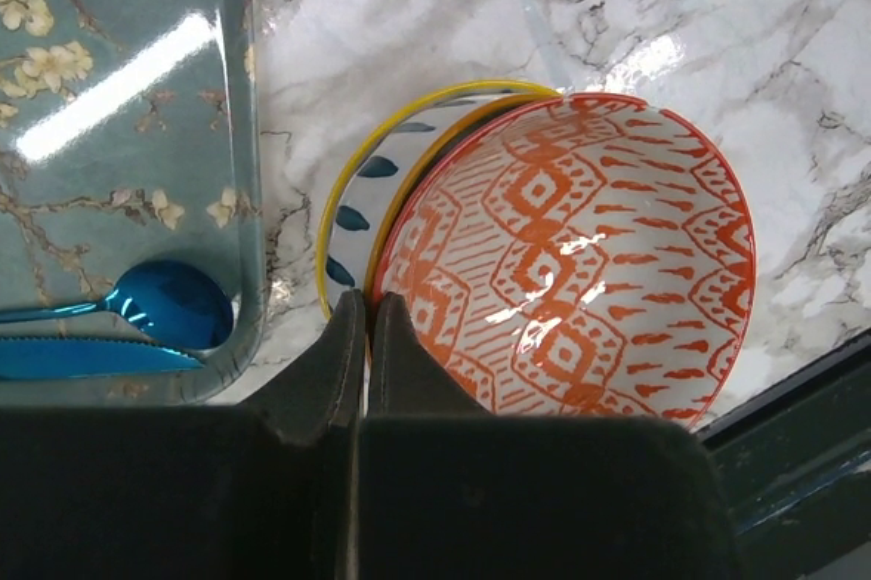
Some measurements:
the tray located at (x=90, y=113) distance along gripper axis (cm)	9
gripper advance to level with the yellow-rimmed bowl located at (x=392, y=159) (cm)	4
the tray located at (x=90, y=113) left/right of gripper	left
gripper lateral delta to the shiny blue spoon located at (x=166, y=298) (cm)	left by 8
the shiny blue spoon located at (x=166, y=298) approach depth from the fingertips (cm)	4
